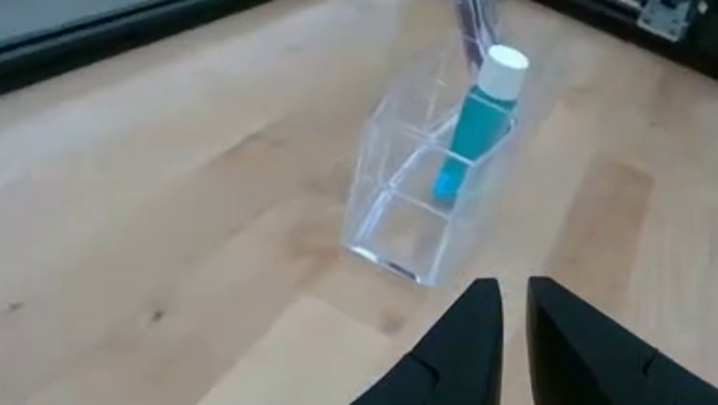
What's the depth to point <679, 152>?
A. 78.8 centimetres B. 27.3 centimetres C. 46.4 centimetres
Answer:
C
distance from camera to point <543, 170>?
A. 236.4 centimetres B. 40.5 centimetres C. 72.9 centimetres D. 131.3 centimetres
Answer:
B
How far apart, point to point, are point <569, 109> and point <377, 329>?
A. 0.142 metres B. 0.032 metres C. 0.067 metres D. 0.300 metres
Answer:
D
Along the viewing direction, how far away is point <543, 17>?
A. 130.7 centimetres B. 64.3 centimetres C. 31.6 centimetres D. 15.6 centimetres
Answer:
B
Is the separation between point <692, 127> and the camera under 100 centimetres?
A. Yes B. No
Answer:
A
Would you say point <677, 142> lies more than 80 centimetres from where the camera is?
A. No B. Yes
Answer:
A
